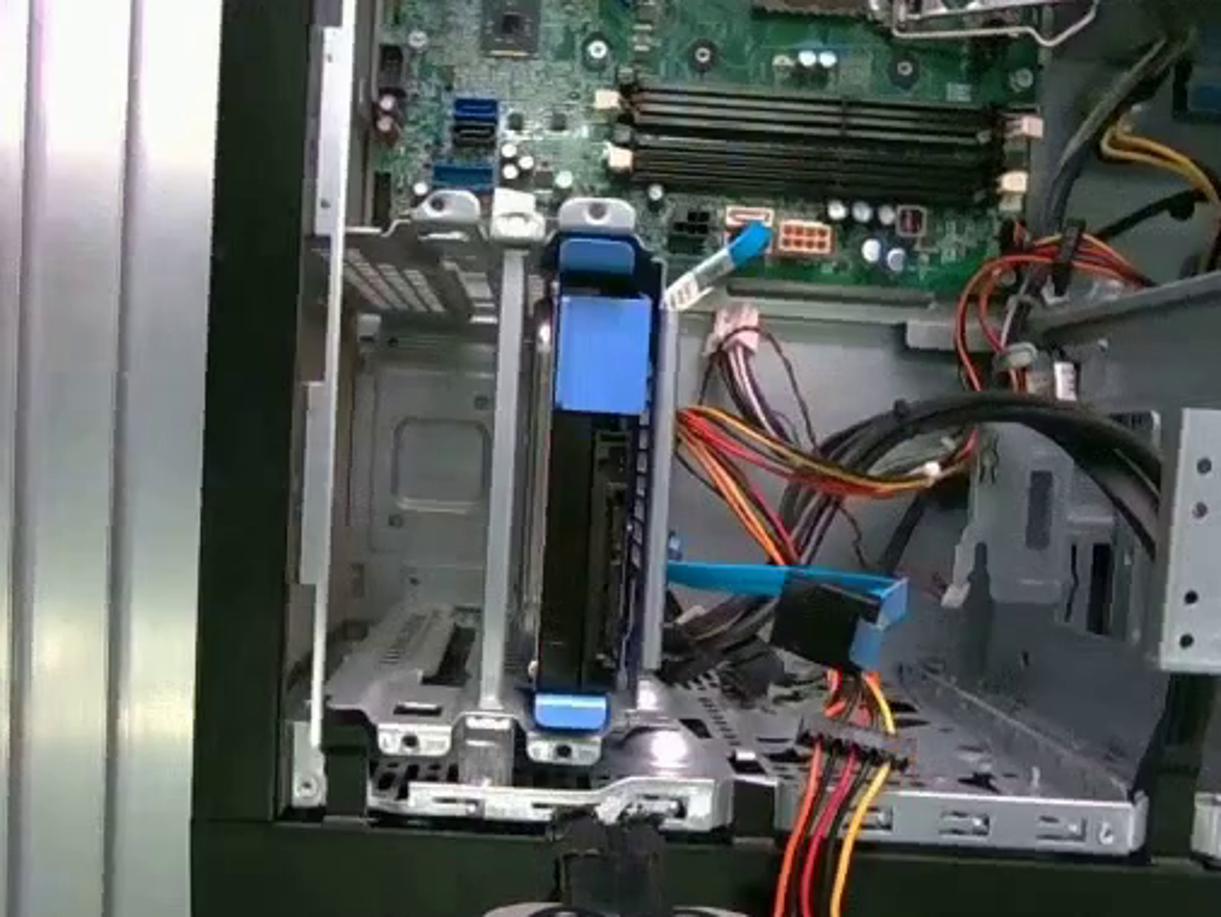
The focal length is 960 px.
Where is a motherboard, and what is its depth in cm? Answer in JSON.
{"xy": [696, 66], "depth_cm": 35.0}
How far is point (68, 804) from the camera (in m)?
0.384
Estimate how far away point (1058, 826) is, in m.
0.212
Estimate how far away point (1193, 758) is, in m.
0.212
